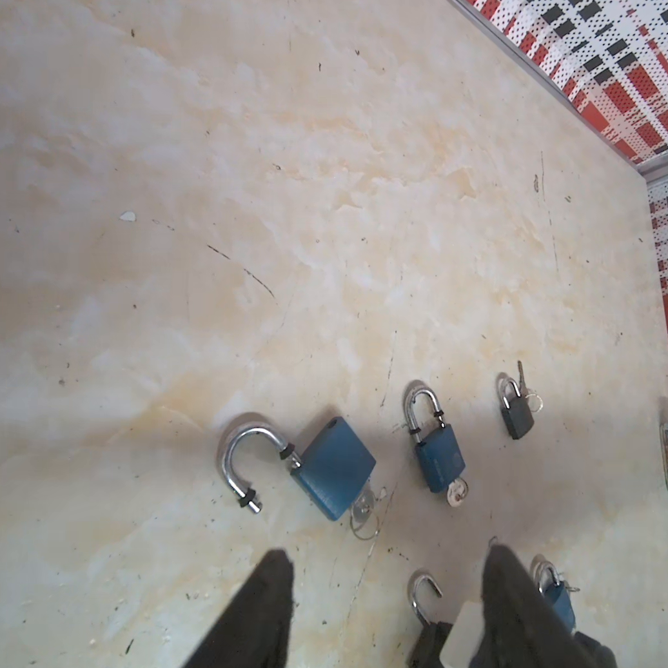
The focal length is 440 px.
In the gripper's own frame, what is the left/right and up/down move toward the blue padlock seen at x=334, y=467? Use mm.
Left: 30 millimeters; down: 102 millimeters.
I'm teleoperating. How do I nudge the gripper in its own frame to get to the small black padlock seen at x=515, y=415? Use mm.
Right: 121 millimeters; down: 160 millimeters; forward: 260 millimeters.
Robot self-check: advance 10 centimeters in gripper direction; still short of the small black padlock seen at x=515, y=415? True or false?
True.
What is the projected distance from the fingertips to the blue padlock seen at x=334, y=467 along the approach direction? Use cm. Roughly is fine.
14 centimeters.
